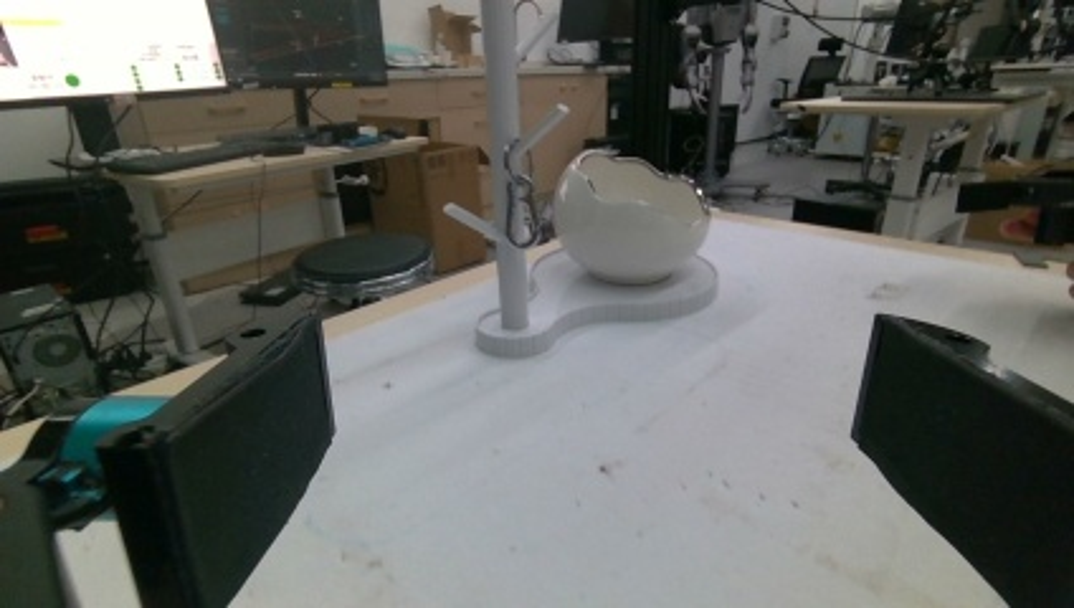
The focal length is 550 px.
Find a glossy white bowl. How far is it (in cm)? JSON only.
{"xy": [631, 211], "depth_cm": 42.0}
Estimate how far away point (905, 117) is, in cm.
178.7
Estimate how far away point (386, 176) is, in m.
2.256
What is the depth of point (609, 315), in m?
0.436
